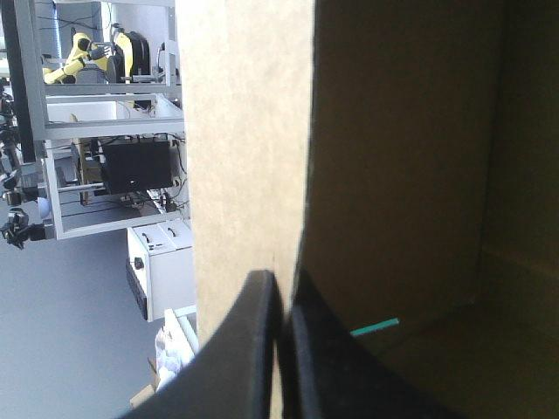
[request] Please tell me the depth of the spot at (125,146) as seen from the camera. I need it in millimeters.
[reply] The depth is 974 millimeters.
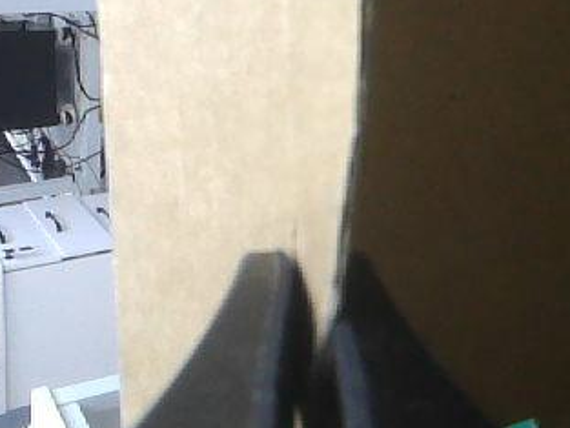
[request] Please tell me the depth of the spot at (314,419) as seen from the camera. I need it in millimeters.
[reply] The depth is 104 millimeters.
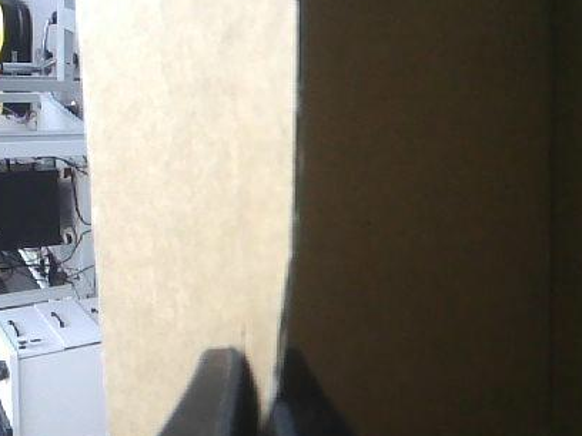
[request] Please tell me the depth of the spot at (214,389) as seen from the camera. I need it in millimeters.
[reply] The depth is 100 millimeters.
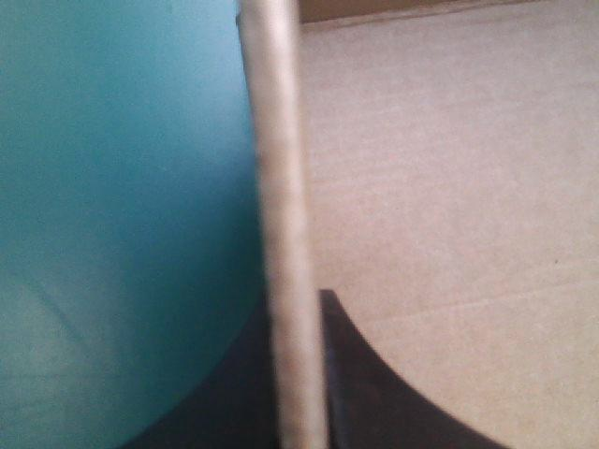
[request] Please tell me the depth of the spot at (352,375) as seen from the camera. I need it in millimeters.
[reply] The depth is 77 millimeters.
